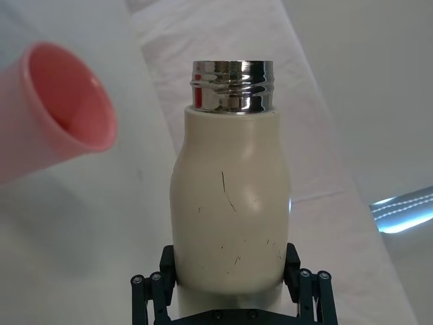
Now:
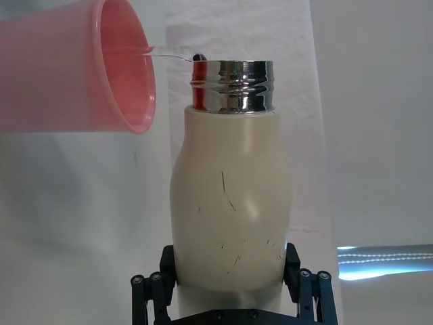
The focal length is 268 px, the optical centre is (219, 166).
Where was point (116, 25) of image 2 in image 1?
[59, 67]
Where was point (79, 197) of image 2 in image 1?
[91, 219]
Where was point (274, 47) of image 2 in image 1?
[247, 29]
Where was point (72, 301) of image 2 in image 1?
[109, 308]
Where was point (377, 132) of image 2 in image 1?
[383, 75]
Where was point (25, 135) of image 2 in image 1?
[25, 180]
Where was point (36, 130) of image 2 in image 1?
[24, 173]
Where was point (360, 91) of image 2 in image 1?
[352, 40]
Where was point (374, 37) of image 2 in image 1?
out of view
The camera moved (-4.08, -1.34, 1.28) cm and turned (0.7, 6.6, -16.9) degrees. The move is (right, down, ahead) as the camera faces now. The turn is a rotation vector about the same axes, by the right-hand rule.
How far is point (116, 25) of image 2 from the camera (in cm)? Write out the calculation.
Match in image 1: (59, 67)
Lens distortion: small
Corrected for the turn = (59, 67) rotated by (-0.7, -6.6, 16.9) degrees = (54, 14)
Shift in x = 54 - 116 = -62 px
Pixels from centre = 54 - 219 = -165 px
Depth = (focal length * move right - pixels from centre * move ahead) / shift = (268 * (-4.08) - (-165) * 1.28) / (-62) = (-1093.44 - (-211.2)) / (-62) = -882.24 / (-62) = 14.2 cm
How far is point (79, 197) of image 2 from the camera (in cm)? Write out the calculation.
Match in image 1: (91, 219)
Lens distortion: small
Corrected for the turn = (91, 219) rotated by (-0.7, -6.6, 16.9) degrees = (39, 179)
Shift in x = 39 - 79 = -40 px
Pixels from centre = 39 - 219 = -180 px
Depth = (focal length * move right - pixels from centre * move ahead) / shift = (268 * (-4.08) - (-180) * 1.28) / (-40) = (-1093.44 - (-230.4)) / (-40) = -863.04 / (-40) = 21.6 cm
